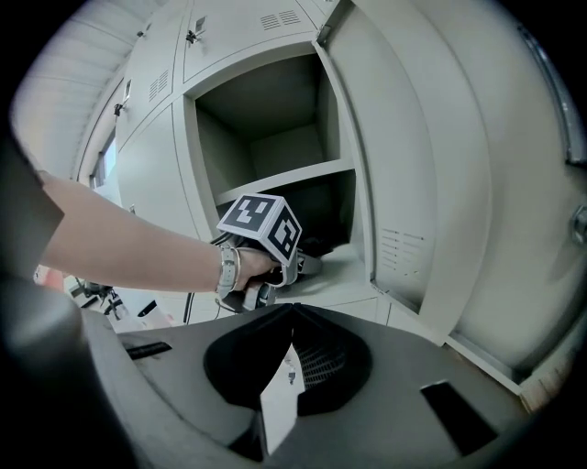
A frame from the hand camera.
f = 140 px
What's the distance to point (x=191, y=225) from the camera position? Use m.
Its depth is about 0.215 m.
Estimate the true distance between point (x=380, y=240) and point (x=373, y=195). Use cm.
6.4 cm
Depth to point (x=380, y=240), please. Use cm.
The camera is 17.9 cm from point (x=380, y=240).
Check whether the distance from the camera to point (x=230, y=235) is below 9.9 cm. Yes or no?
No
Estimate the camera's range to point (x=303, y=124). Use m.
Somewhere near 0.465 m.
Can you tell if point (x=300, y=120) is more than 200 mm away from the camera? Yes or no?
Yes
